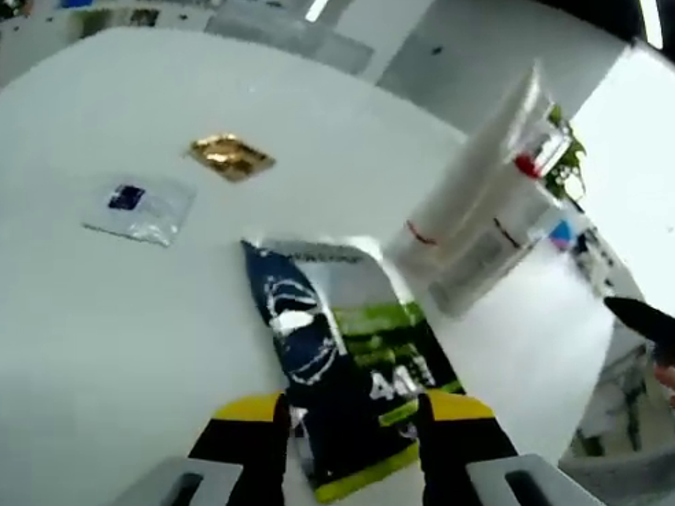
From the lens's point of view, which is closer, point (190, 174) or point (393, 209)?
point (190, 174)

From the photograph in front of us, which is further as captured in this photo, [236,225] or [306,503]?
[236,225]

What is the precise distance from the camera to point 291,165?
0.269 metres

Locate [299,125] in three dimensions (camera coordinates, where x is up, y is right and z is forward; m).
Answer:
(0.165, -0.049, 0.349)

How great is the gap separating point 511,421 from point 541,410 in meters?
0.059

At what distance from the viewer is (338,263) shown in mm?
197

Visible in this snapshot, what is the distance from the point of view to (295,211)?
22.2cm

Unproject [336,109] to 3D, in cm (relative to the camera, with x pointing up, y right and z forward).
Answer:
(26.3, -0.3, 48.6)

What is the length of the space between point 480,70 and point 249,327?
3.033 m

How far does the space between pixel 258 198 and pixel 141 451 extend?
0.602 ft

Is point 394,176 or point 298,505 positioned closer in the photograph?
point 298,505

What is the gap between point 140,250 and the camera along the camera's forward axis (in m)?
0.137

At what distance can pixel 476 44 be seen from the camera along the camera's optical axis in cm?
210.0

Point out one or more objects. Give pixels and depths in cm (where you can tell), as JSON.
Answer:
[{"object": "small gold packet", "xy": [231, 155], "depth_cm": 23.6}, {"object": "tube", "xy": [482, 166], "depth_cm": 17.0}, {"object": "clear packet", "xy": [136, 209]}]

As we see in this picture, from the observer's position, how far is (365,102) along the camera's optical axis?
659mm

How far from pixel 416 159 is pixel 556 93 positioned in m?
2.371

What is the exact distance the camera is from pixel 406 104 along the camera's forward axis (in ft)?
3.369

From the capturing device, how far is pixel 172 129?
227mm
